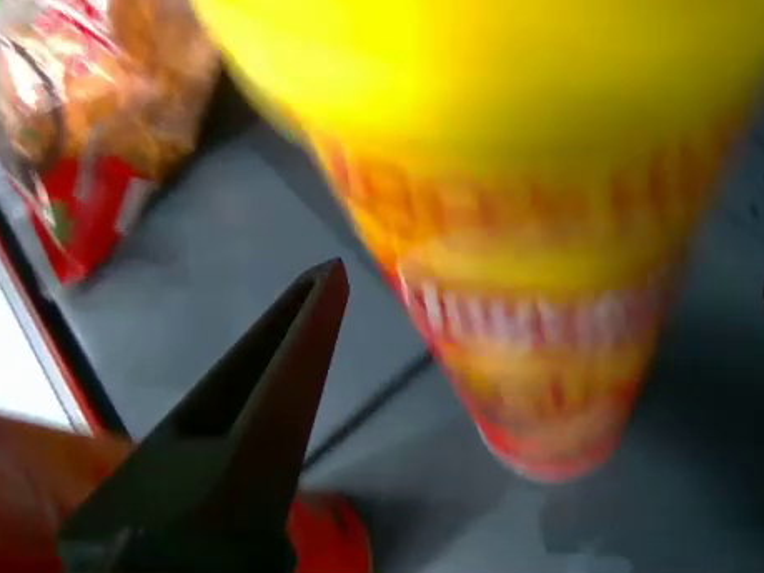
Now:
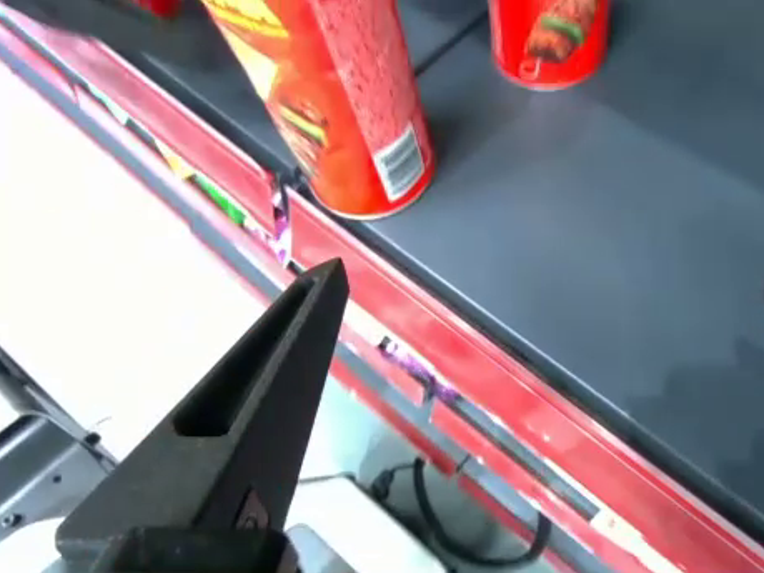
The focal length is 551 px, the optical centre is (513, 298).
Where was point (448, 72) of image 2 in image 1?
[407, 412]
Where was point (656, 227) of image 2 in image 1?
out of view
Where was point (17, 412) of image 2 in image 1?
out of view
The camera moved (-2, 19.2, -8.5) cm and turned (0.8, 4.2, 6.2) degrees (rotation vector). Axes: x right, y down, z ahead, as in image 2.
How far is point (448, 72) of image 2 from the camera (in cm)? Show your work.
Match in image 1: (407, 412)
Lens distortion: small
With the camera's turn undone = (407, 412) rotated by (-0.8, -4.2, -6.2) degrees = (378, 435)
Parallax in y = 435 - 72 = 363 px
Pixels from centre = 435 - 298 = 137 px
Depth = (focal length · move down - pixels from centre · move ahead) / parallax = (551 · 19.2 - 137 · (-8.5)) / 363 = (10579.2 - (-1164.5)) / 363 = 11743.7 / 363 = 32.4 cm
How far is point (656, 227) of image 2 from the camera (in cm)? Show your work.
Match in image 1: out of view, so can't triangulate
Depth ≈ 26.6 cm
